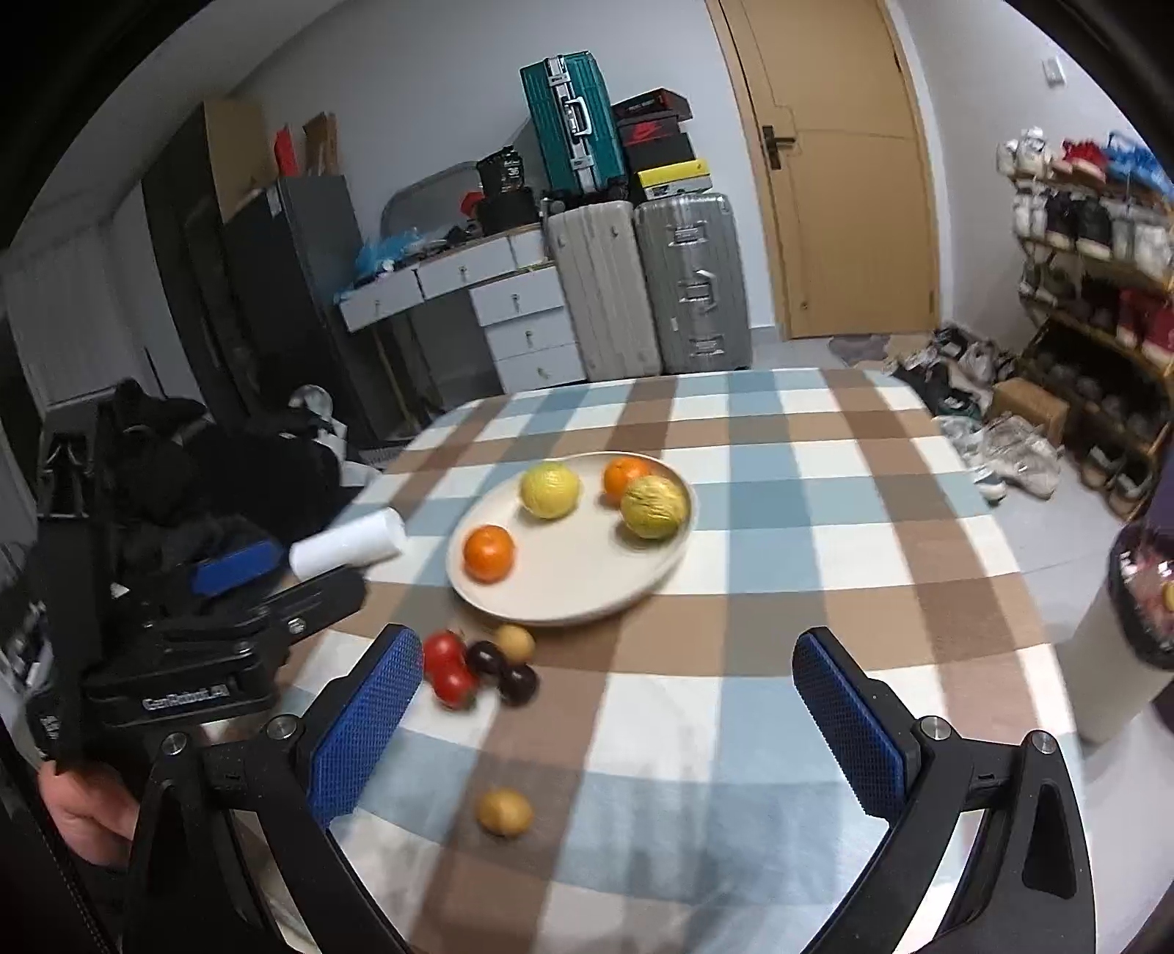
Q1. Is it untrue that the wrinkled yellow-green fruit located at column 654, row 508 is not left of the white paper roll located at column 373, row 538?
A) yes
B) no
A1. B

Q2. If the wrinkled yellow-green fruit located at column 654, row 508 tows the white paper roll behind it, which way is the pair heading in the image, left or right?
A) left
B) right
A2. B

